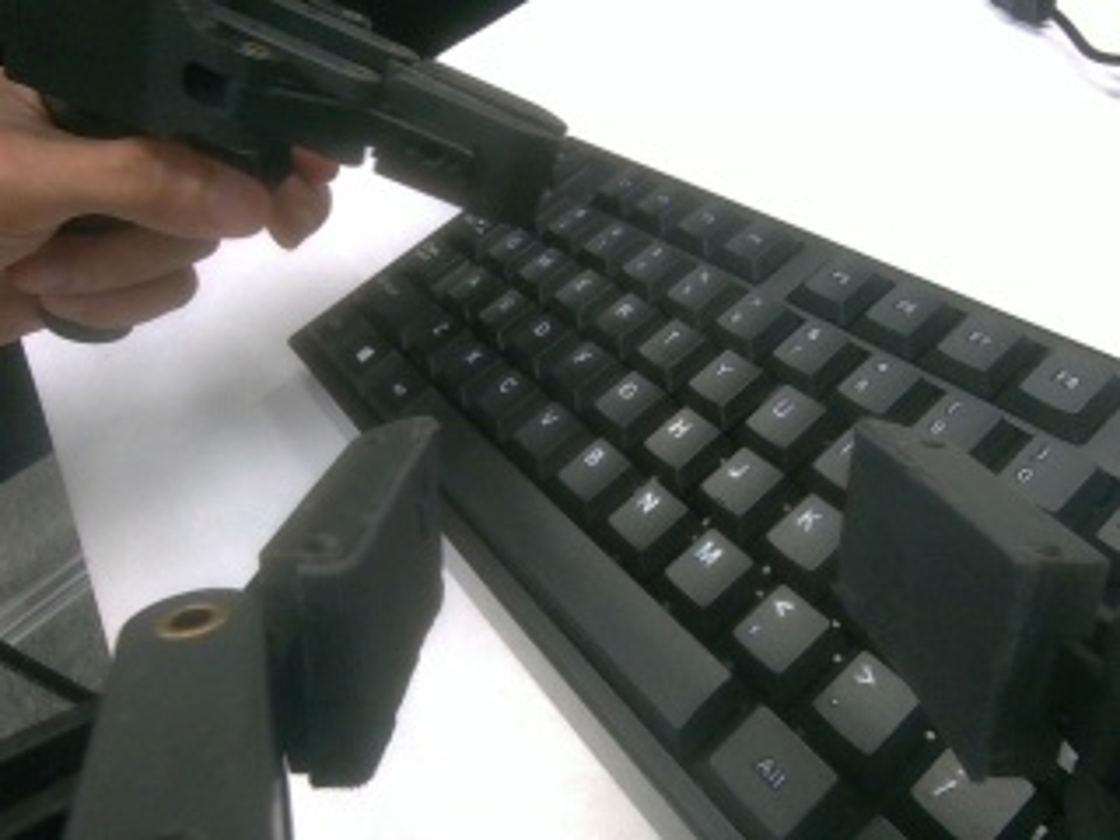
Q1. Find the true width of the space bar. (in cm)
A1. roughly 1.6 cm

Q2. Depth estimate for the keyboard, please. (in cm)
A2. The camera is 19.5 cm from the keyboard.

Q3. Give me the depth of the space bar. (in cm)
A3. Close to 14.2 cm.

